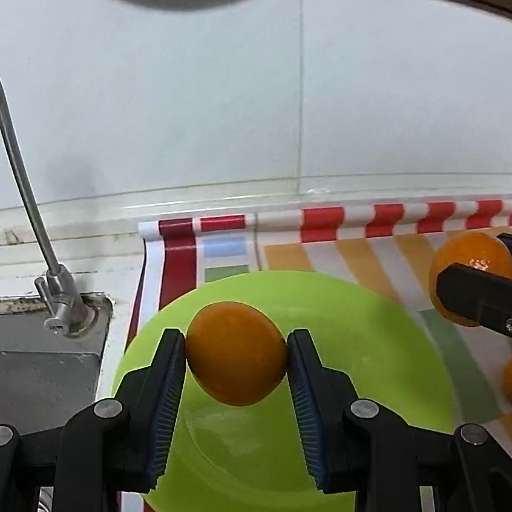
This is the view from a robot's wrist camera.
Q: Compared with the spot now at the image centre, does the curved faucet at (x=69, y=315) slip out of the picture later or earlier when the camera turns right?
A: Earlier.
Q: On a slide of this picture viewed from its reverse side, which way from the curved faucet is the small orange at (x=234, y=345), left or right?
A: Left.
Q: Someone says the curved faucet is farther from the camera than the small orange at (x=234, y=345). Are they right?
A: Yes.
